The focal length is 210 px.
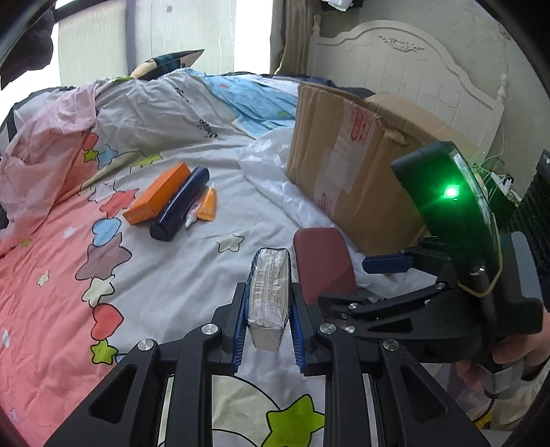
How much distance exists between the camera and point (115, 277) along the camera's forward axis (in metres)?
0.209

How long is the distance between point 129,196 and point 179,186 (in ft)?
0.404

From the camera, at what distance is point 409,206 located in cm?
17.1

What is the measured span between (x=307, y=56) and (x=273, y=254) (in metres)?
1.845

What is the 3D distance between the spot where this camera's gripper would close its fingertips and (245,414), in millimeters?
120

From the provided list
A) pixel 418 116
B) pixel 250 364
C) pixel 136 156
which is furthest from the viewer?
pixel 136 156

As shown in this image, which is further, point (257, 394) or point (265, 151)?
point (265, 151)

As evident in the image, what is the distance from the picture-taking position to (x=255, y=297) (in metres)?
0.096

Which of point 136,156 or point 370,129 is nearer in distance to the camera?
point 370,129

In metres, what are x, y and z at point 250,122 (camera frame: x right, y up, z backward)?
(-0.047, 0.314, -0.530)

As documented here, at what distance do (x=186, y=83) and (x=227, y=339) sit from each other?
63.2 centimetres

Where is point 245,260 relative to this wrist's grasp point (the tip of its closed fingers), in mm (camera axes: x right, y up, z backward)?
(-25, 7, -107)

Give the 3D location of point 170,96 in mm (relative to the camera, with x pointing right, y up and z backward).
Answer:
(-237, 340, -397)

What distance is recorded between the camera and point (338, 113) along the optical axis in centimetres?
19.8

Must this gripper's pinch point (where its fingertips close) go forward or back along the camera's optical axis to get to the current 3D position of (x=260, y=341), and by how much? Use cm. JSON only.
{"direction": "back", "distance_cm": 2.3}

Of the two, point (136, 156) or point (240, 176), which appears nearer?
point (240, 176)

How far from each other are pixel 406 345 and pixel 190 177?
1.034 feet

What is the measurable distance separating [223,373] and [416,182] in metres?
0.106

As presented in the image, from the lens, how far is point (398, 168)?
7.4 cm

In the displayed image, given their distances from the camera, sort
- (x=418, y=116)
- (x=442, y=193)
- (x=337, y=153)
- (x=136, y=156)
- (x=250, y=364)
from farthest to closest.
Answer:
(x=136, y=156), (x=418, y=116), (x=337, y=153), (x=250, y=364), (x=442, y=193)

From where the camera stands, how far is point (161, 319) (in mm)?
183

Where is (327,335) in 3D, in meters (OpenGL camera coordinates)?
(0.023, -0.038, -0.072)

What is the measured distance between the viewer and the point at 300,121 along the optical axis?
262 millimetres

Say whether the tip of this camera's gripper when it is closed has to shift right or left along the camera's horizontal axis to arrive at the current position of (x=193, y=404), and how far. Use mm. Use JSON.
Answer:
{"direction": "left", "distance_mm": 20}

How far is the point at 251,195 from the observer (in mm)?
322

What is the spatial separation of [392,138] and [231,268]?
0.692ft

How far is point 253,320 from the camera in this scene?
3.50 inches
